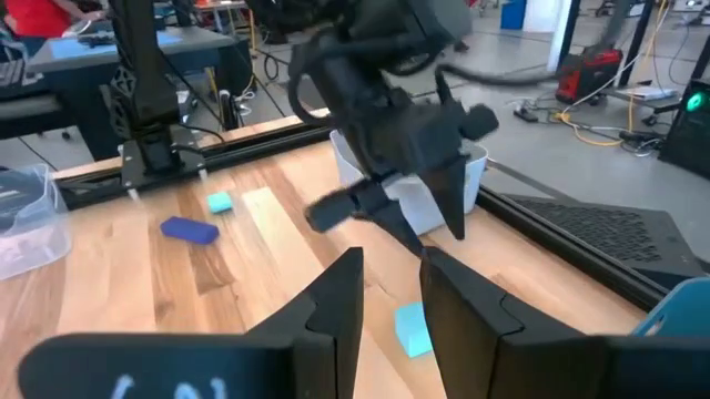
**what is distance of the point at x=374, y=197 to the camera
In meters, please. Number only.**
0.292

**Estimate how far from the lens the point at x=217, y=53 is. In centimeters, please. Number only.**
101.9

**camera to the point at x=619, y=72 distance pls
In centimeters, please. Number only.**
313.5

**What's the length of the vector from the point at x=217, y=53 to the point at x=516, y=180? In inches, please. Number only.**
70.5

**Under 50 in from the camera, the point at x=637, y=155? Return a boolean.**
False

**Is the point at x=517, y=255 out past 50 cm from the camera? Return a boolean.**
False

